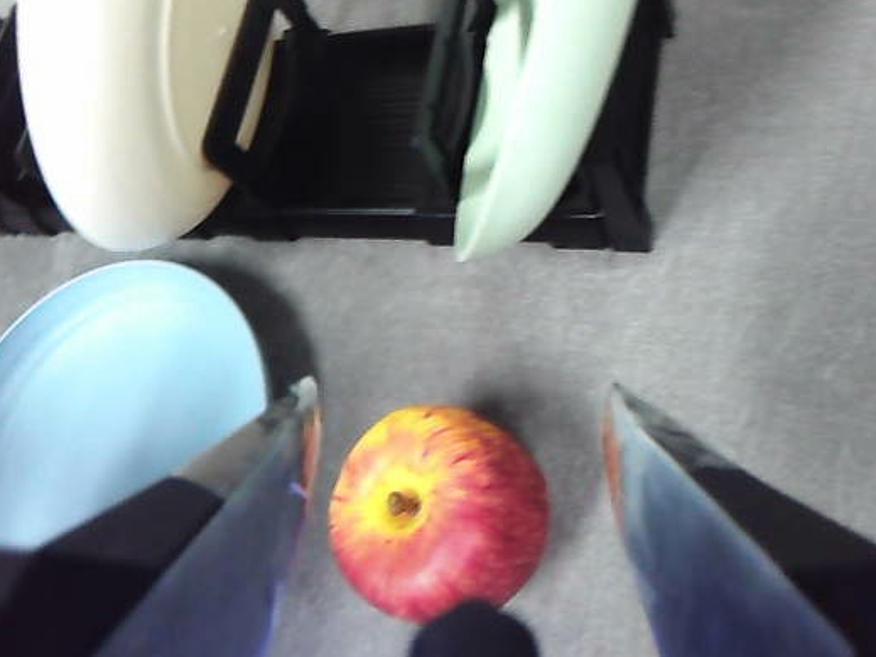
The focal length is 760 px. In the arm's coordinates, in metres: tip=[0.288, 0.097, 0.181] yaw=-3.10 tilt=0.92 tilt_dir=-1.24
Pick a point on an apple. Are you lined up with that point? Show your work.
Apple: pixel (439, 507)
Where the gripper would land, going straight down: (621, 544)
Offset right in the image ≈ -0.046 m
Offset up in the image ≈ 0.004 m
Image right, in the arm's axes = (cos(yaw), sin(yaw)) = (cos(-3.10), sin(-3.10)) = (-0.999, -0.042)
Image up, in the arm's axes = (-sin(yaw), cos(yaw)) = (0.042, -0.999)
Move = offset right × image right + offset up × image up = -0.046 × (-0.999, -0.042) + 0.004 × (0.042, -0.999) = (0.046, -0.002) m
Goal = tip + move = (0.288, 0.097) + (0.046, -0.002) = (0.334, 0.095) m
Length of the move = √(0.046² + (-0.002)²) = 0.046 m
Lined up (within 0.02 m)? 0.046 ≥ 0.02, so no
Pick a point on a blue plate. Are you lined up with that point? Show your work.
Blue plate: pixel (132, 370)
Where the gripper would land, going straight down: (621, 544)
Offset right in the image ≈ -0.236 m
Offset up in the image ≈ 0.090 m
Image right, in the arm's axes = (cos(yaw), sin(yaw)) = (cos(-3.10), sin(-3.10)) = (-0.999, -0.042)
Image up, in the arm's axes = (-sin(yaw), cos(yaw)) = (0.042, -0.999)
Move = offset right × image right + offset up × image up = -0.236 × (-0.999, -0.042) + 0.090 × (0.042, -0.999) = (0.240, -0.080) m
Goal = tip + move = (0.288, 0.097) + (0.240, -0.080) = (0.528, 0.017) m
Length of the move = √(0.240² + (-0.080)²) = 0.253 m
Lined up (within 0.02 m)? 0.253 ≥ 0.02, so no
